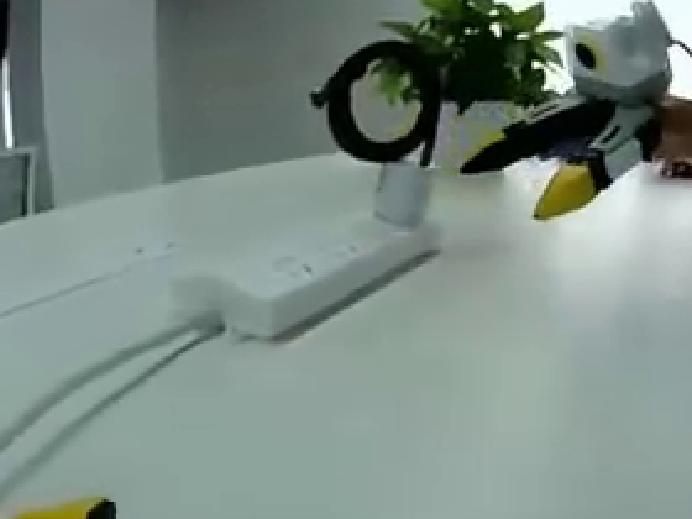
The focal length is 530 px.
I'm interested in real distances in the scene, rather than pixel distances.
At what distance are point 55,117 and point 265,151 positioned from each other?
4.719 feet

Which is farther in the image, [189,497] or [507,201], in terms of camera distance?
[507,201]

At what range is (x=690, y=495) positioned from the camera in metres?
0.135

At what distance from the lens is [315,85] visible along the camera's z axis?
3.009 meters

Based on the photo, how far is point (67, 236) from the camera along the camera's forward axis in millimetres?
648

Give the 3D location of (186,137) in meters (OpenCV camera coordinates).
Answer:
(-1.287, -0.969, 3.984)

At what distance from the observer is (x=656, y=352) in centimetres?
23.1

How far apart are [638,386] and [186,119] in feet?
13.644

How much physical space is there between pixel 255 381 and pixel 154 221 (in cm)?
49.4

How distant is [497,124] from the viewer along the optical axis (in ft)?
2.953

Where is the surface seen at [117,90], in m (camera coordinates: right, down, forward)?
(-1.578, -1.139, 3.202)

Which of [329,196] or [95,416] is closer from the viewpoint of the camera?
[95,416]

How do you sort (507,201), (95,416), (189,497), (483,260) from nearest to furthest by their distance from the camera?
(189,497), (95,416), (483,260), (507,201)

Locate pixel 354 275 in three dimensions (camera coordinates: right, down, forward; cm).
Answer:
(0.6, 1.0, 34.0)

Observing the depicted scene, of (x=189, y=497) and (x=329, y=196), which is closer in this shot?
(x=189, y=497)

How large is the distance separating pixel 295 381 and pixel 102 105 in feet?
11.415

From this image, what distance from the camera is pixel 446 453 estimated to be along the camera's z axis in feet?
0.601

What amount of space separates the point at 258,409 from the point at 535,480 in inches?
4.81

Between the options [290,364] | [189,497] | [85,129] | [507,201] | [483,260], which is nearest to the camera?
[189,497]

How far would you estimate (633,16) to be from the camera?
0.338m

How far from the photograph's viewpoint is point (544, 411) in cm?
20.0

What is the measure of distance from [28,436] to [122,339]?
10.9 centimetres

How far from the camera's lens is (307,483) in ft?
0.570
